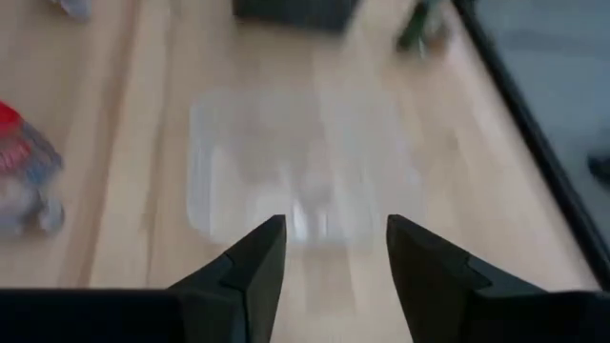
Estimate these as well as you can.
> Let me know the depth of point (167, 33). Use centimeters.
41.6
> If I'm looking through this camera, how far away is point (590, 257) in centimeters?
36.8
> Depth estimate for point (22, 276), please. Use centimeters.
25.5
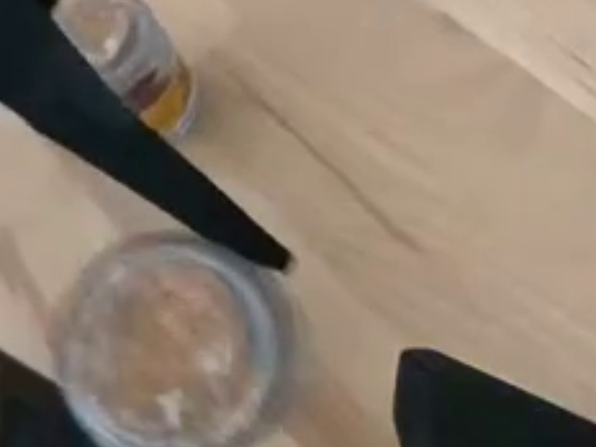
> Let me know the depth of point (461, 65). Use centimeters.
31.0
> If I'm looking through this camera, how far away is point (227, 132) in centimeters?
31.8
> Depth estimate for point (60, 219), please. Use centimeters.
31.9
